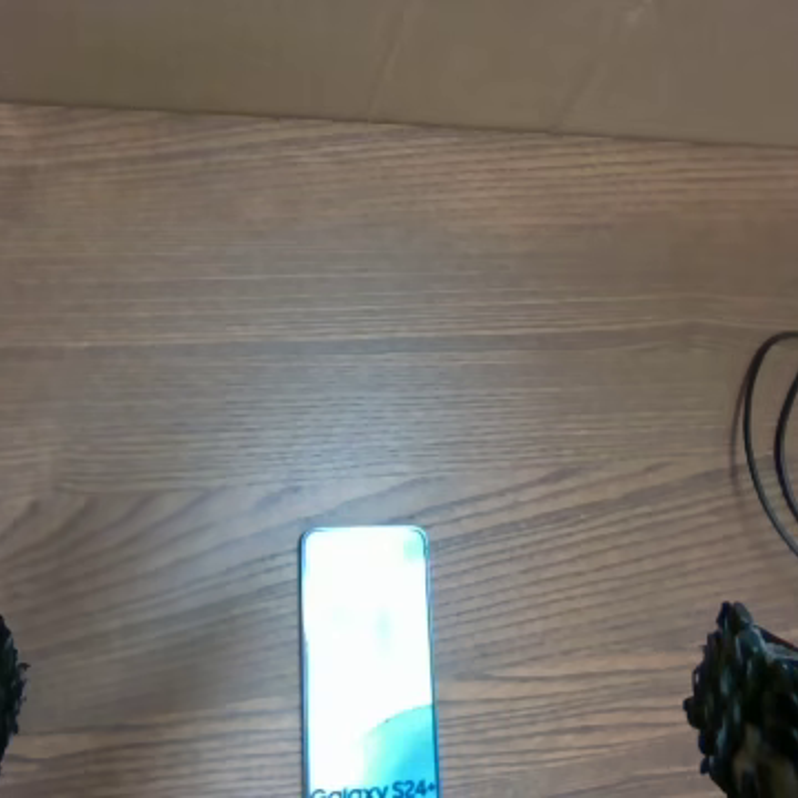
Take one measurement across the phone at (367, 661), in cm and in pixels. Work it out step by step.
True size ~ 7.5 cm
Edges: (302, 663), (430, 661)
Size in pixels = sqrt((430 - 302)**2 + (663 - 661)**2) = 128 px
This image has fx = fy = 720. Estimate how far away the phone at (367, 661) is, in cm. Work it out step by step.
Distance from the camera = focal length * true size / size in pixels = 720 * 7.5 / 128 = 42.2 cm
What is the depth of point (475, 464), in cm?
46.5
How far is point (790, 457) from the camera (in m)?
0.522
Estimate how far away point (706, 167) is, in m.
0.576
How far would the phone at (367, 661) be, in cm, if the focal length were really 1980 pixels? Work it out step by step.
Distance from the camera = focal length * true size / size in pixels = 1980 * 7.5 / 128 = 116.0 cm
